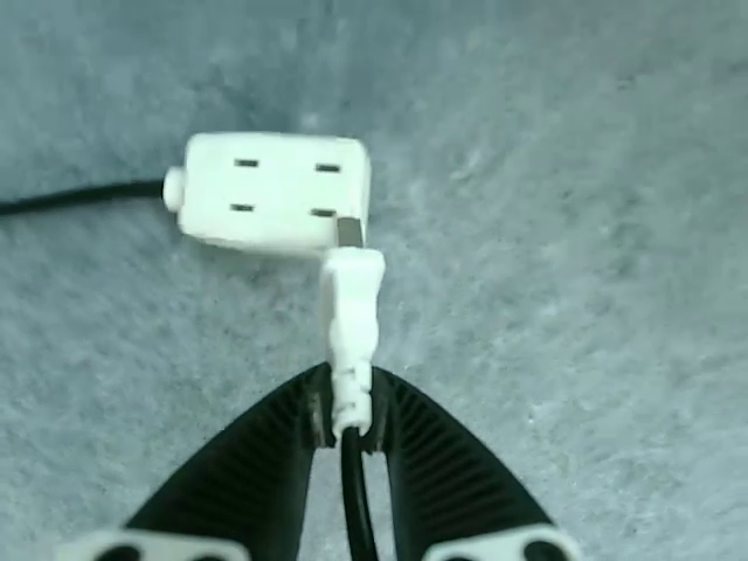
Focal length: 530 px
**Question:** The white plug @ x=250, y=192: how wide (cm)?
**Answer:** approximately 3.2 centimeters

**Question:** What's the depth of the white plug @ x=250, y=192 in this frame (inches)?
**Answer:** approximately 5.6 inches

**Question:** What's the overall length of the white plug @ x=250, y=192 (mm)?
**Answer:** approximately 57 millimeters

